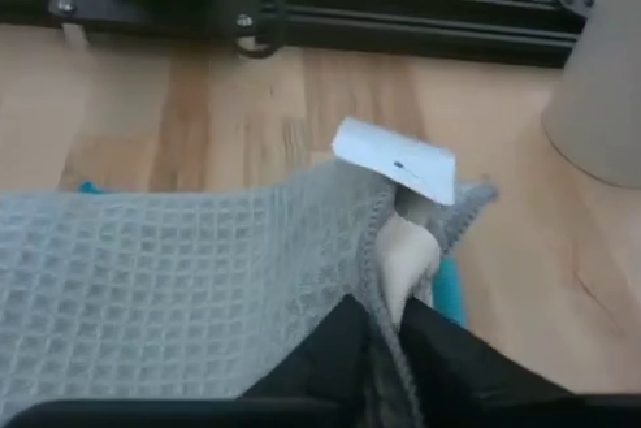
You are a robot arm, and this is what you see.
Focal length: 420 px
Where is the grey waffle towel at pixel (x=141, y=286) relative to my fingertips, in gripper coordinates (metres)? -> left 0.090 metres; down 0.023 metres; forward 0.055 metres
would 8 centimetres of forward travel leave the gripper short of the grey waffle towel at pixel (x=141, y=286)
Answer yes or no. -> no
